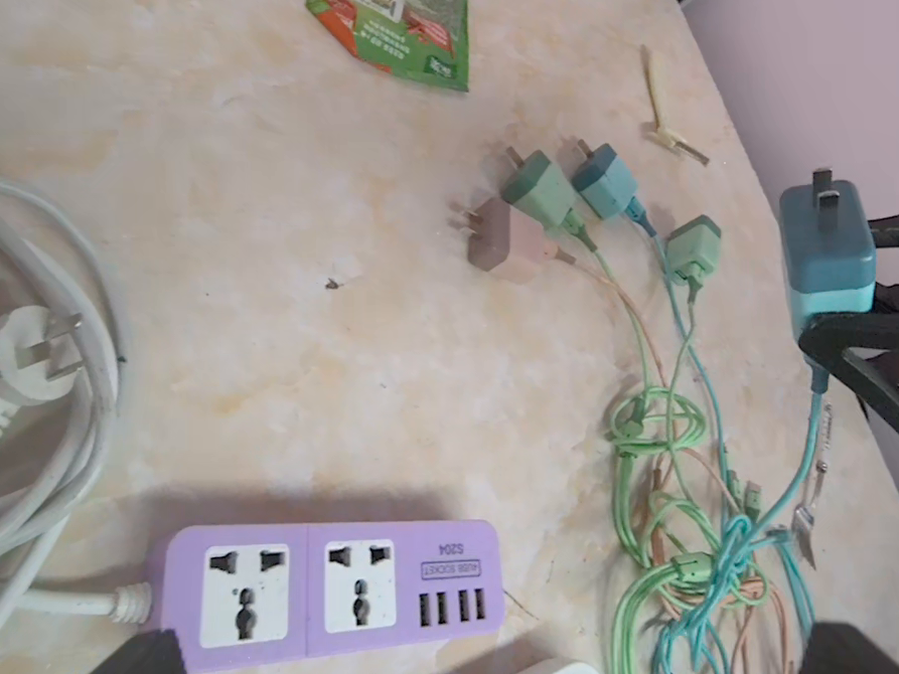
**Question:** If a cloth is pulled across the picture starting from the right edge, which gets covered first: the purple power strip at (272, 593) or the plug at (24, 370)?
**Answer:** the purple power strip

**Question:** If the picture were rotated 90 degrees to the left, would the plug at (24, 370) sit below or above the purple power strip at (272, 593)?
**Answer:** below

